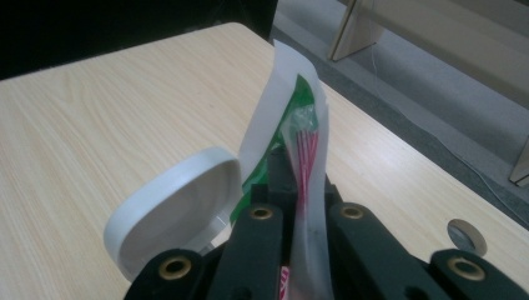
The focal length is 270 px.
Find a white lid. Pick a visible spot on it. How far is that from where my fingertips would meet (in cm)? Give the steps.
Where the fingertips would meet: at (285, 166), depth ≈ 11.2 cm
White lid: at (174, 215), depth ≈ 13.1 cm
Forward = object depth - fingertip depth = 13.1 - 11.2 = 1.9 cm
Right of the fingertips ≈ -5.2 cm
Down from the fingertips ≈ 2.5 cm
Distance = sqrt(forward^2 + right^2 + down^2) = sqrt(1.9^2 + (-5.2)^2 + 2.5^2) = 6.1 cm
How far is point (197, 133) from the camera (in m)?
0.36
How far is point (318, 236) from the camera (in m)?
0.07
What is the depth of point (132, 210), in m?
0.10
